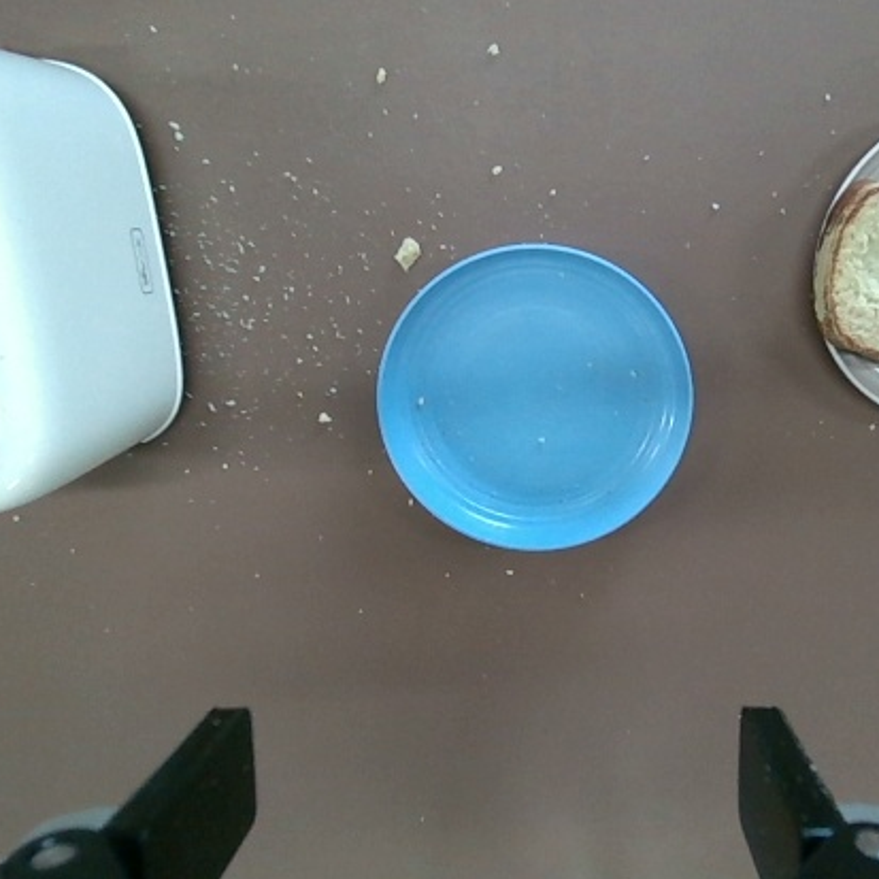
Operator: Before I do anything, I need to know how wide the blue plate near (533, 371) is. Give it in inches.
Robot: 7.8 inches
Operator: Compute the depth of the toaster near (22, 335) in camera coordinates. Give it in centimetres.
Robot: 36.8 centimetres
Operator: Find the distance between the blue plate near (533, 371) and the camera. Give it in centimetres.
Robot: 53.1 centimetres
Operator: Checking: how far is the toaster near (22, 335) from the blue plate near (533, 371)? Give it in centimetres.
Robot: 27.9 centimetres
